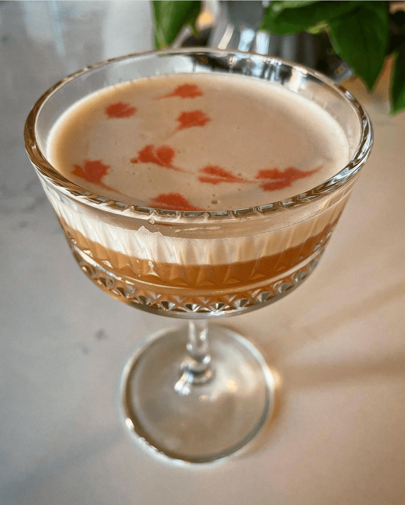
<question>Give me the depth of the glass rim located at column 175, row 213.
A: 13.7 inches B: 4.5 inches C: 7.8 inches D: 2.5 inches</question>
<answer>C</answer>
<question>the glass foot located at column 198, row 399 broader than 4 inches
A: No B: Yes</question>
<answer>A</answer>
<question>distance the glass rim located at column 175, row 213 and the glass foot located at column 198, row 399
A: 1.4 inches B: 2.8 inches C: 10.4 inches D: 5.4 inches</question>
<answer>D</answer>
